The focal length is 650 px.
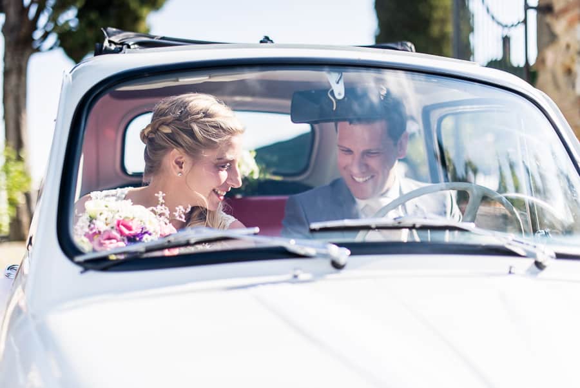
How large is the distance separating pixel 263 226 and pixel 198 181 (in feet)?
1.30

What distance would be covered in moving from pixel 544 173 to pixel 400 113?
517 millimetres

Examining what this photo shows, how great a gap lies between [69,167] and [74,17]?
12214 mm

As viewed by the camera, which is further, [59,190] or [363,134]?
[363,134]

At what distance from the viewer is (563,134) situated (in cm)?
210

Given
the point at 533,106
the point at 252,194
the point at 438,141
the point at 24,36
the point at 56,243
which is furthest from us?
the point at 24,36

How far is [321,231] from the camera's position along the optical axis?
1687 millimetres

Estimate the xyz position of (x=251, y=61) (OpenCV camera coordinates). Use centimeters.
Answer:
(-12, -40, 196)

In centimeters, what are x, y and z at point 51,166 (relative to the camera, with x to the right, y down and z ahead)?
(-65, -7, 176)

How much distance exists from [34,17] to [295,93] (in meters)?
11.9

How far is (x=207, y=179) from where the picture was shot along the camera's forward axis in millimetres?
2330

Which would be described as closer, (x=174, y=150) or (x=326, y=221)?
(x=326, y=221)

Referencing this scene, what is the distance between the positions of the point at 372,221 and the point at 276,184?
2615 millimetres

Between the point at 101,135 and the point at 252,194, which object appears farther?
the point at 252,194

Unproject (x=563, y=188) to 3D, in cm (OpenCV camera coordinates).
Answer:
(88, -2, 209)

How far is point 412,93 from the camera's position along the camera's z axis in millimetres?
2145

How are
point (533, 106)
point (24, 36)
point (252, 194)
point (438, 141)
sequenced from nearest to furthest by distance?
point (533, 106) → point (438, 141) → point (252, 194) → point (24, 36)

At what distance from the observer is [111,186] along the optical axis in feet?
8.98

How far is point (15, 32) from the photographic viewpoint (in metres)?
12.4

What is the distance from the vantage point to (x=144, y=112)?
3035mm

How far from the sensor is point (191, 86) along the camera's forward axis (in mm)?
2098

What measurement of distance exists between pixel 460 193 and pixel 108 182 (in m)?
1.67

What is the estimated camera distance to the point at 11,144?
40.4 ft
